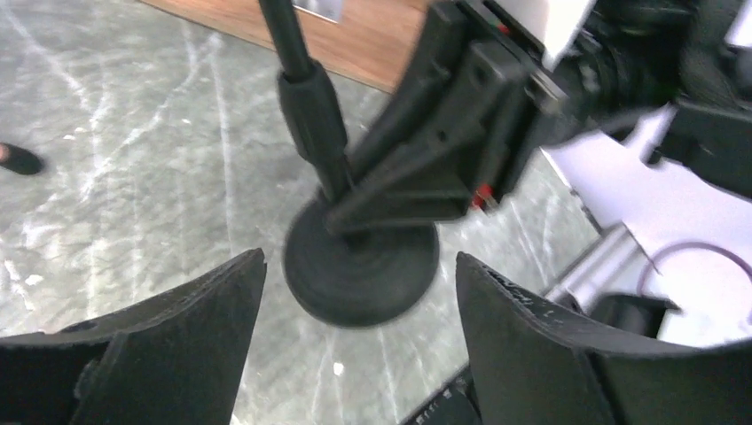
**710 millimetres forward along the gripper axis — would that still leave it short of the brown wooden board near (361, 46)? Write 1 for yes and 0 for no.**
0

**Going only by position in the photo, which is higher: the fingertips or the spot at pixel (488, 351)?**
the fingertips

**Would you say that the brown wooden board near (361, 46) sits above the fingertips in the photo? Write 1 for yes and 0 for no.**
1

